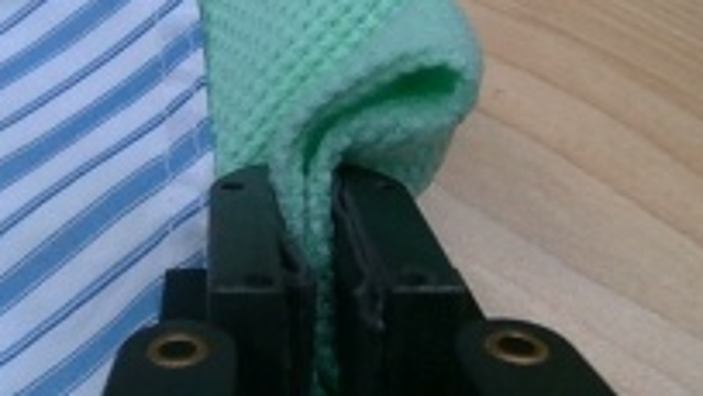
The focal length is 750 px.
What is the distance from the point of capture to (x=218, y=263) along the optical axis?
0.253 ft

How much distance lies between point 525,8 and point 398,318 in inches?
4.20

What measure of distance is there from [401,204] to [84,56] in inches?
2.56

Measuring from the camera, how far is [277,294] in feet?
0.242

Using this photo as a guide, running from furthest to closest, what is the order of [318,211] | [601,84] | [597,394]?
1. [601,84]
2. [318,211]
3. [597,394]

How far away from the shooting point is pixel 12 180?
10.9 cm

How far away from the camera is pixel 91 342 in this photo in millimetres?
99

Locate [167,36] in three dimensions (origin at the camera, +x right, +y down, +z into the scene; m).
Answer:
(-0.031, -0.028, 0.123)

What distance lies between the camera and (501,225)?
139 mm

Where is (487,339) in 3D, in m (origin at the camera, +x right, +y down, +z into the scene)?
(0.012, 0.013, 0.072)

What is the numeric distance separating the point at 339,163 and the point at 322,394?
0.029 m

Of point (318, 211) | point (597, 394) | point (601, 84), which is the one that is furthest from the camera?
point (601, 84)

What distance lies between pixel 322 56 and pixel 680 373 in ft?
0.265

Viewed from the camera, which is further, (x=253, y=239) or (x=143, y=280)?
(x=143, y=280)

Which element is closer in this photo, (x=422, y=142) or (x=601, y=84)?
(x=422, y=142)

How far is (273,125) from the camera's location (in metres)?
0.099

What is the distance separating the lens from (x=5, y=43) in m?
0.122

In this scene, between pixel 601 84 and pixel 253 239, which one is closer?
pixel 253 239

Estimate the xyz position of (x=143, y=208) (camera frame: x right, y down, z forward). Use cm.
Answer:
(-3.2, 0.2, 11.2)

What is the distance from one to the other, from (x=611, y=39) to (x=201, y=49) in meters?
0.087

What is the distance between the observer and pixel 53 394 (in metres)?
0.093

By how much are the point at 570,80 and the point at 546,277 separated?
4.3 centimetres

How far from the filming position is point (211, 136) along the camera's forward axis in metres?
0.118
